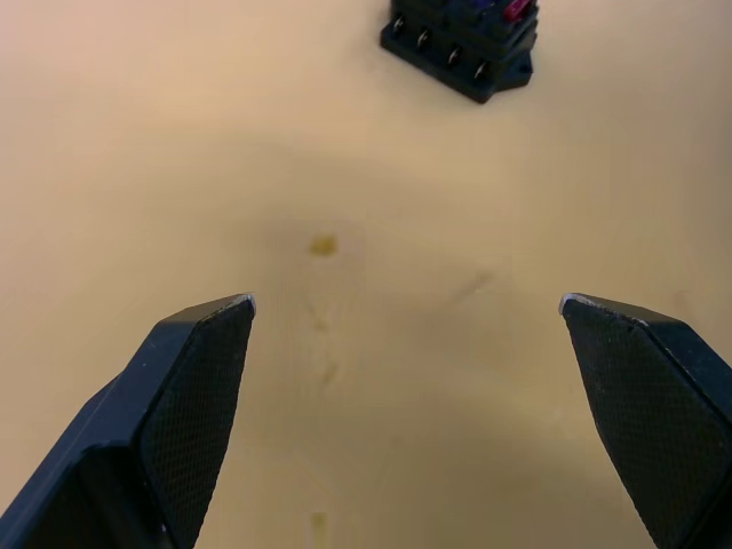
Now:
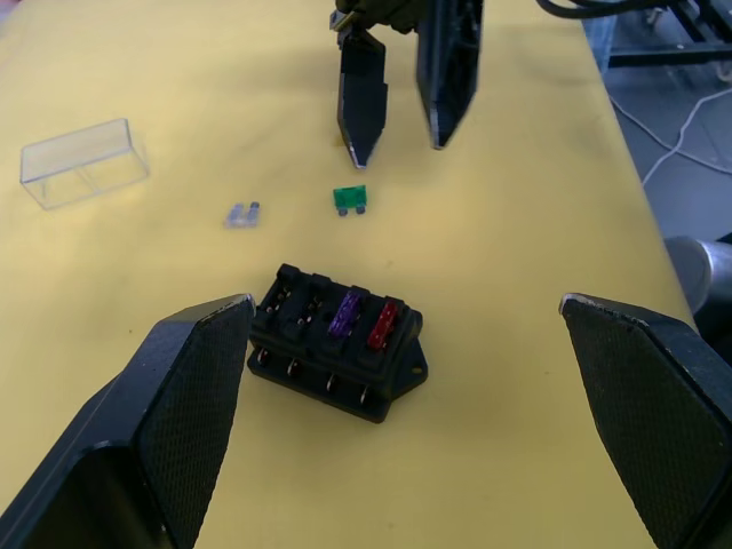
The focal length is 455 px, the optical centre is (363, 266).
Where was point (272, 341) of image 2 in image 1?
[414, 6]
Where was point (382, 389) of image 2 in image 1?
[500, 64]
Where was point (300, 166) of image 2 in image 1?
out of view
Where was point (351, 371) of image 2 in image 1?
[479, 41]
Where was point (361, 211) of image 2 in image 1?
out of view
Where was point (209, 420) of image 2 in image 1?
on the gripper
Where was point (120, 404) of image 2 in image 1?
on the gripper
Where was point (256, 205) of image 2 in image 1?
out of view
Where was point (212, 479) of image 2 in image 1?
on the gripper
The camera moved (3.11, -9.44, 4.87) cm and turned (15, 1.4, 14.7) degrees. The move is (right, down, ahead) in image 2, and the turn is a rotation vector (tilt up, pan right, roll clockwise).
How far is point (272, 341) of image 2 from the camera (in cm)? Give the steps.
Match in image 1: (414, 6)
Lens distortion: small
With the camera's turn undone = (414, 6) rotated by (-15, -1.4, -14.7) degrees = (352, 143)
Parallax in y = 143 - 341 = -198 px
Pixels from centre = 143 - 266 = -123 px
Depth = (focal length · move down - pixels from centre · move ahead) / parallax = (455 · (-9.44) - (-123) · 4.87) / (-198) = (-4295.2 - (-599.01)) / (-198) = -3696.19 / (-198) = 18.7 cm
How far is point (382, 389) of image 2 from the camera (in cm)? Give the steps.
Match in image 1: (500, 64)
Lens distortion: small
With the camera's turn undone = (500, 64) rotated by (-15, -1.4, -14.7) degrees = (441, 170)
Parallax in y = 170 - 389 = -219 px
Pixels from centre = 170 - 266 = -96 px
Depth = (focal length · move down - pixels from centre · move ahead) / parallax = (455 · (-9.44) - (-96) · 4.87) / (-219) = (-4295.2 - (-467.52)) / (-219) = -3827.68 / (-219) = 17.5 cm
